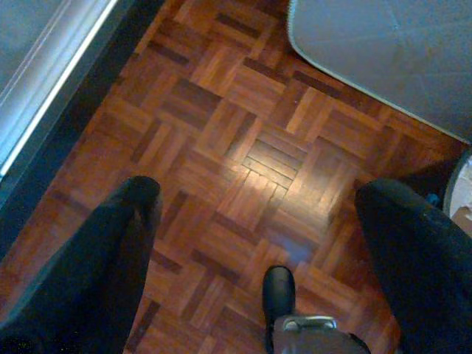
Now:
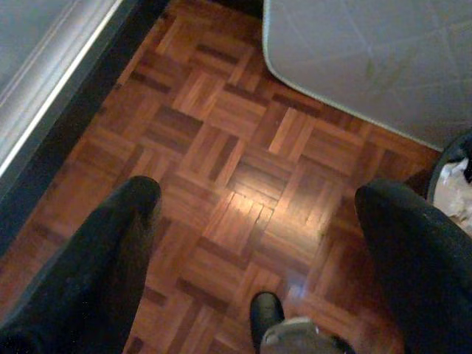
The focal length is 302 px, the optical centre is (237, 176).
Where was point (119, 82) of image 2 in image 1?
[136, 51]
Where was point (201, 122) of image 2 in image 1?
[219, 98]
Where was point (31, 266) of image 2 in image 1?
[54, 231]
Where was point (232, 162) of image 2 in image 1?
[249, 140]
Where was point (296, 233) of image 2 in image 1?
[308, 213]
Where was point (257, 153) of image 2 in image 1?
[274, 132]
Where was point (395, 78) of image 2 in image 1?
[424, 65]
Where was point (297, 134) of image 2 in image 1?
[315, 114]
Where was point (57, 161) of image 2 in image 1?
[76, 131]
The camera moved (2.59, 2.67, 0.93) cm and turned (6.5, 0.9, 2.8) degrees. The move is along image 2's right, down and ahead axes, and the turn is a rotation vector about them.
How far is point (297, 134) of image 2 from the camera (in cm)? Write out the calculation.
In image 1: (315, 114)
Lens distortion: small
With the camera's turn undone = (315, 114) rotated by (-6.5, -0.9, -2.8) degrees = (306, 146)
Parallax in y = 146 - 134 = 12 px
Pixels from centre = 146 - 176 = -30 px
Depth = (focal length * move down - pixels from centre * move ahead) / parallax = (302 * 2.67 - (-30) * 0.93) / 12 = (806.34 - (-27.9)) / 12 = 834.24 / 12 = 69.5 cm
